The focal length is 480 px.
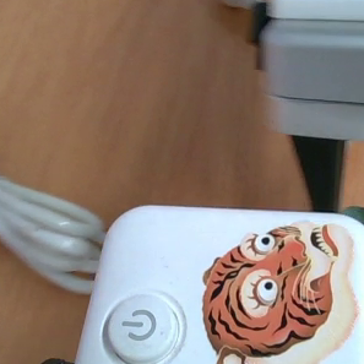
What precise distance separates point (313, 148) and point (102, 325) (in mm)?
107

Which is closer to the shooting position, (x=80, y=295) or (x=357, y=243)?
(x=357, y=243)

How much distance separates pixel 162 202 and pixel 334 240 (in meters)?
0.211

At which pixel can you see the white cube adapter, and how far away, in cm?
(239, 357), 7.9 cm

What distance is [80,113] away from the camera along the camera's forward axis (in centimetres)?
34.0

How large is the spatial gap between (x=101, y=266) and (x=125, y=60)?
29.0cm

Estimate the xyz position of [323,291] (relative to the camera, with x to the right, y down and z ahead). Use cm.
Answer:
(2.5, 1.9, 8.3)

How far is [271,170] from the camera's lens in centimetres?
30.2

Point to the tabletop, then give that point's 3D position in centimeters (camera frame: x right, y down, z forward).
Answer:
[81,75], at (-7.2, -7.6, 36.0)

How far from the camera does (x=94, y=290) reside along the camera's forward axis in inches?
3.66

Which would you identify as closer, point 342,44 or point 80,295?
point 342,44

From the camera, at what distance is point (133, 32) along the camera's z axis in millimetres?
381

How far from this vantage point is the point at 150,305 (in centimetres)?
8.5

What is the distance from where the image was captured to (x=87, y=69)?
0.363m

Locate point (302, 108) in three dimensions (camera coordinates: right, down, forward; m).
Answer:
(0.027, -0.017, 0.109)

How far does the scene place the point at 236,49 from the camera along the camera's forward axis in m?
0.363

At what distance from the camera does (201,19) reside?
1.259 feet

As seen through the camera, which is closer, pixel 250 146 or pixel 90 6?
pixel 250 146
